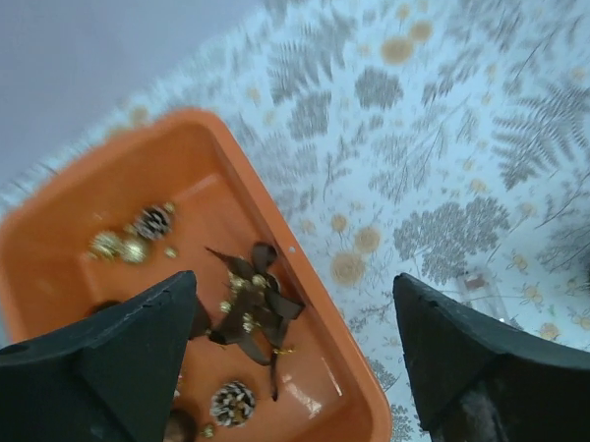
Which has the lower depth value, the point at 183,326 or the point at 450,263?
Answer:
point at 183,326
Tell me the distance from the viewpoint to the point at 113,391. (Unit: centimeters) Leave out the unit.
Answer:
8.3
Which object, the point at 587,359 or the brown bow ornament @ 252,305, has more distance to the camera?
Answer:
brown bow ornament @ 252,305
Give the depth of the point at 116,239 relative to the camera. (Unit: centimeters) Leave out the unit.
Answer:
45.7
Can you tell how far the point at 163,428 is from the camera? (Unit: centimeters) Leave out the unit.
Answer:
11.5
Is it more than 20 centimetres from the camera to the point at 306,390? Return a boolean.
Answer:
True
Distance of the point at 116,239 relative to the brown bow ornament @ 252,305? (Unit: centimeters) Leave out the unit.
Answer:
20.0
